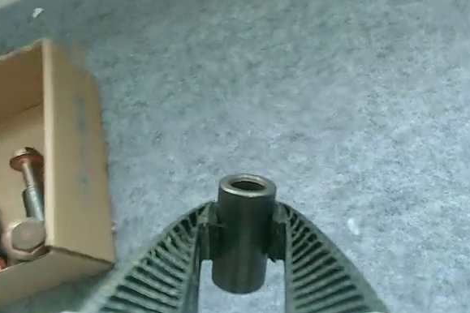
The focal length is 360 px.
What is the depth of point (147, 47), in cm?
29.8
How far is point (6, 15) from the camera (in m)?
0.367
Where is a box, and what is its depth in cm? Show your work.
Location: (47, 112)
Opposite edges: (54, 43), (54, 285)
Span in pixels = 285 - 43 = 242 px
Real span: about 15.6 cm
Depth = focal length * real span / span in pixels = 360 * 15.6 / 242 = 23.2 cm
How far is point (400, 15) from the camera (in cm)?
25.3
